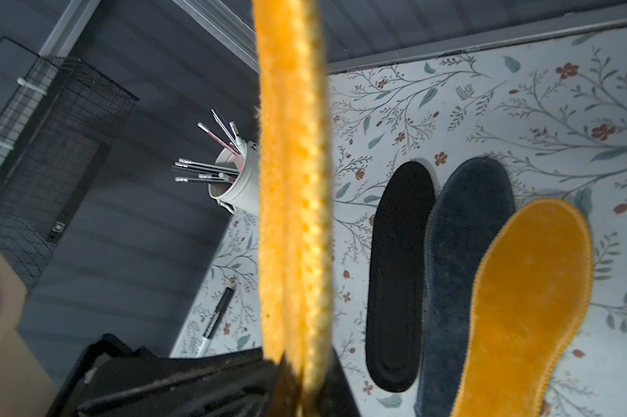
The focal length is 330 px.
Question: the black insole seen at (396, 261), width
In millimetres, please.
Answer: approximately 61 mm

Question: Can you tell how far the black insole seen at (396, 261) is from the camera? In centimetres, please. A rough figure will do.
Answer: approximately 37 cm

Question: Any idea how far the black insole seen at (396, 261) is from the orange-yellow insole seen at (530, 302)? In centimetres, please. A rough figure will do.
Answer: approximately 13 cm

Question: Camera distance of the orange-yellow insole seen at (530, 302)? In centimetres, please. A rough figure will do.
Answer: approximately 27 cm

